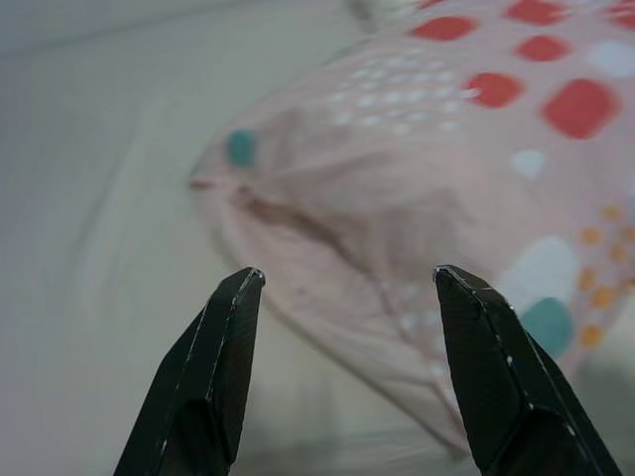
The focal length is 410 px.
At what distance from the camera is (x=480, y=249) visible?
11.37 inches

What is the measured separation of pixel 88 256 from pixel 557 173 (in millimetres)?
499

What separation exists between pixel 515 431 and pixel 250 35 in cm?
83.3

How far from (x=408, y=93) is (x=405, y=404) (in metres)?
0.267

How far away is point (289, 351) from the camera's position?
37.6 centimetres

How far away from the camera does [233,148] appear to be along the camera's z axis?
0.436 m

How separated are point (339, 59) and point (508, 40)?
16.6 cm

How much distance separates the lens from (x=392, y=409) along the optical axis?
343 millimetres

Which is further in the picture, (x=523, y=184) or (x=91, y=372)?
(x=91, y=372)

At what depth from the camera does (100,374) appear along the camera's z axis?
1.296ft

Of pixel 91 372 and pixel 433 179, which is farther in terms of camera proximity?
pixel 91 372

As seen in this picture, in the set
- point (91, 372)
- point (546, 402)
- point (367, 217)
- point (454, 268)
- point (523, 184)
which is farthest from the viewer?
point (91, 372)

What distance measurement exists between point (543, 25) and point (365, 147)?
228 millimetres

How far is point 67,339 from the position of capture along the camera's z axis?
0.425 metres

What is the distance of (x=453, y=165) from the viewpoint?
310 mm

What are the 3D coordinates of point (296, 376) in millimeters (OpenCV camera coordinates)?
(-24, 125, 364)

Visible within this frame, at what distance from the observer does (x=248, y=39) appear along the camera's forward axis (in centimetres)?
76.0

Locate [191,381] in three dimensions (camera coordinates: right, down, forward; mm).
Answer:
(-22, 24, 68)

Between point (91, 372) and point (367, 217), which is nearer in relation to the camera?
point (367, 217)

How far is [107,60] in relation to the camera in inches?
31.07

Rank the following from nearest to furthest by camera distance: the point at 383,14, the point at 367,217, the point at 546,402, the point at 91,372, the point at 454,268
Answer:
the point at 546,402, the point at 454,268, the point at 367,217, the point at 91,372, the point at 383,14

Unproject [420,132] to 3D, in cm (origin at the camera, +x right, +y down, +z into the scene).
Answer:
(8.0, -8.7, 33.1)

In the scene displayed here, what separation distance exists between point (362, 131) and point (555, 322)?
21.0 cm
